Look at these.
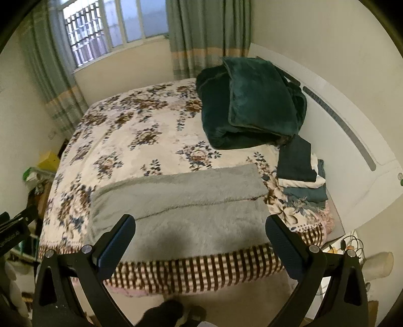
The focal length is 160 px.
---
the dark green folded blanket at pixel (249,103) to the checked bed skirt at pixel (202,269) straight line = 29.7 in
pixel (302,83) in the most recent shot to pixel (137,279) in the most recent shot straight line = 56.3 in
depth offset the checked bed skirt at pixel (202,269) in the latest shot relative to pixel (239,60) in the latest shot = -11.4 in
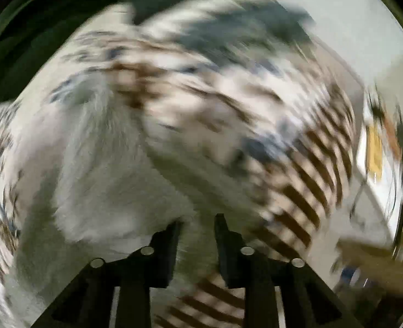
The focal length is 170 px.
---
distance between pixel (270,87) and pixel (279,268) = 10.7 in
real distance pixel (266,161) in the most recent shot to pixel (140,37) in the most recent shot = 14.0 in
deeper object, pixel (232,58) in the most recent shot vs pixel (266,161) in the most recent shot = Pixel (232,58) in the most recent shot
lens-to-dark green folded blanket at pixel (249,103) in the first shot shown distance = 26.3 in
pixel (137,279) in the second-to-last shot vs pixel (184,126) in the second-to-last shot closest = Pixel (137,279) in the second-to-last shot
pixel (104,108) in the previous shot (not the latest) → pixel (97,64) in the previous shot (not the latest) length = 26.4 in
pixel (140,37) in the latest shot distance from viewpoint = 10.8 in
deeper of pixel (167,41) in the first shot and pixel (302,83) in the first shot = Pixel (167,41) in the first shot
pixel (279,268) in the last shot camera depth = 2.5 in
